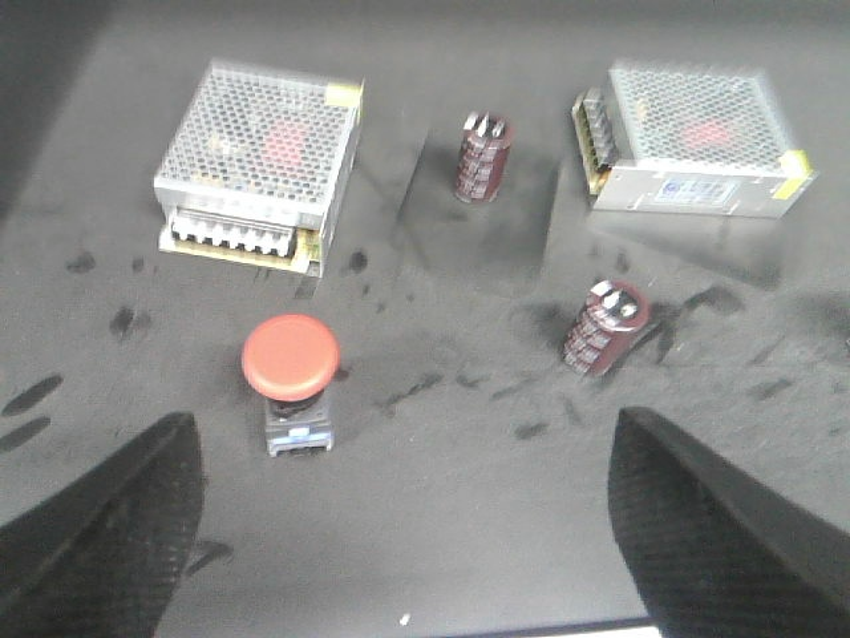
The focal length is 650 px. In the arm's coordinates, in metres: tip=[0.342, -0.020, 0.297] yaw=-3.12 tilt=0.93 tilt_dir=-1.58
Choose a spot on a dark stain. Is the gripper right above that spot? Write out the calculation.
Dark stain: pixel (45, 386)
Spot straight below the gripper: (375, 596)
Gap right in the image ≈ -0.169 m
Gap up in the image ≈ 0.097 m
Image right, in the arm's axes = (cos(yaw), sin(yaw)) = (cos(-3.12), sin(-3.12)) = (-1.000, -0.022)
Image up, in the arm's axes = (-sin(yaw), cos(yaw)) = (0.022, -1.000)
Move = gap right × image right + gap up × image up = -0.169 × (-1.000, -0.022) + 0.097 × (0.022, -1.000) = (0.171, -0.093) m
Target = tip + move = (0.342, -0.020) + (0.171, -0.093) = (0.513, -0.113) m
Distance to move = √(0.171² + (-0.093)²) = 0.195 m
Lined up (within 0.02 m)? 0.195 ≥ 0.02, so no
